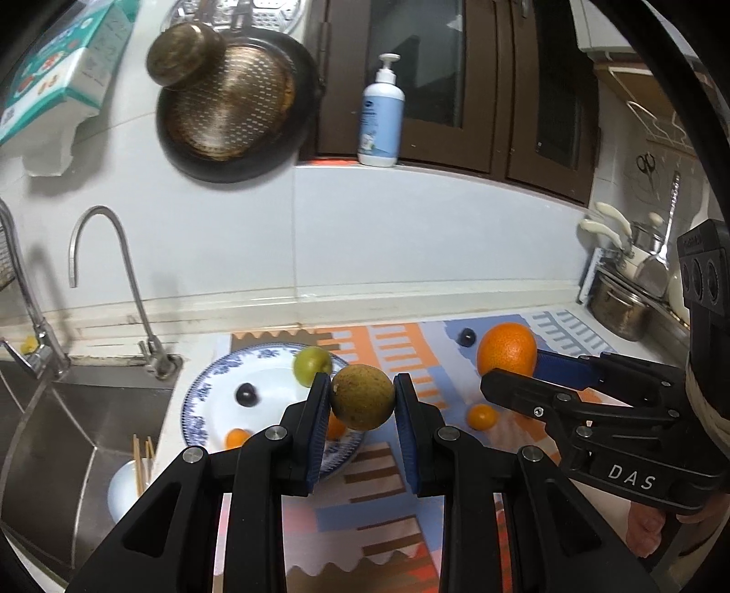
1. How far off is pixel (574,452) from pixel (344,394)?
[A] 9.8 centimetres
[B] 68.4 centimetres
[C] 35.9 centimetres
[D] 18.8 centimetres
A
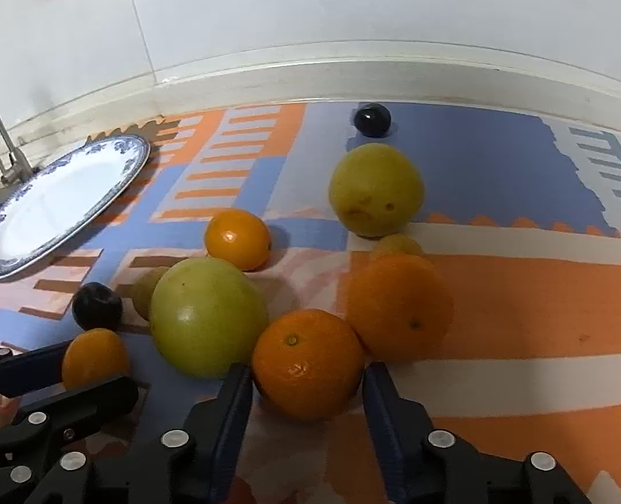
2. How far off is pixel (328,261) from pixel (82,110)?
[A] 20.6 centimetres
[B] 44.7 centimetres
B
